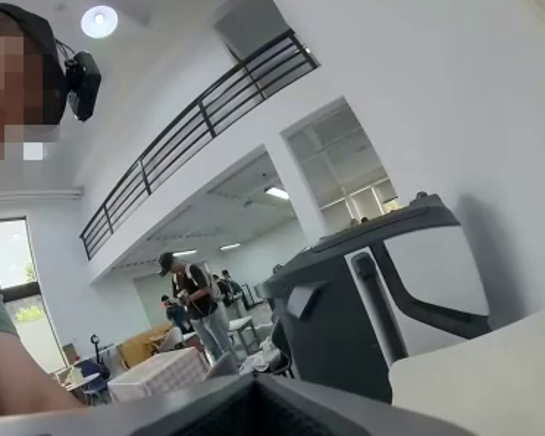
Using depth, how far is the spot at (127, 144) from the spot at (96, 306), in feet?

11.4 ft

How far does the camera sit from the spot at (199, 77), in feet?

10.8 ft

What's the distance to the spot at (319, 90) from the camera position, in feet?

7.6 ft

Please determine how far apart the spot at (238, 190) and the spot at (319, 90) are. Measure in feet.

7.2 ft

